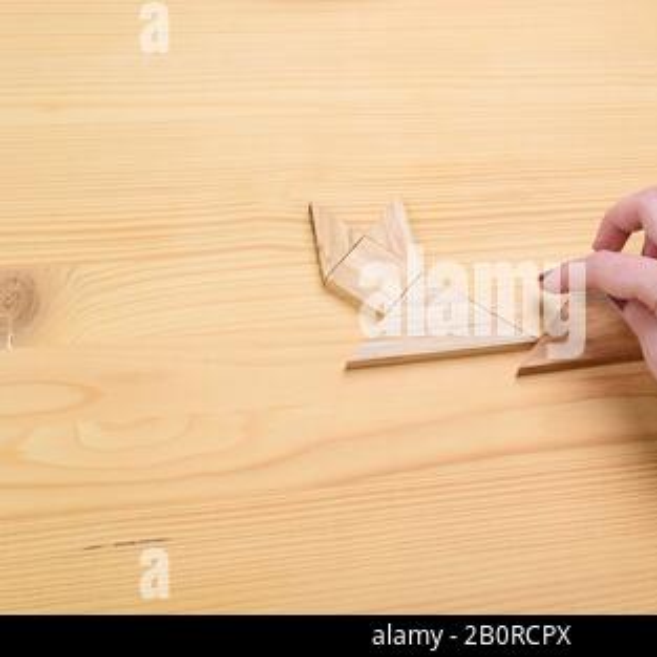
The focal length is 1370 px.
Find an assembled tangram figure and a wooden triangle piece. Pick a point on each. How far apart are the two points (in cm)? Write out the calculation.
Assembled tangram figure: at (422, 299), depth ≈ 76.2 cm
Wooden triangle piece: at (437, 330), depth ≈ 75.3 cm
Offset in the image plane ≈ 1.9 cm
Depth offset = 76.2 − 75.3 = 0.9 cm
Total distance = √(offset in the image plane² + depth offset²) = √(1.9² + 0.9²) = 2.1 cm
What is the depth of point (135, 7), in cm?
82.1
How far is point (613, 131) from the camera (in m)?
0.815
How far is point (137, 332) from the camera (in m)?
0.743
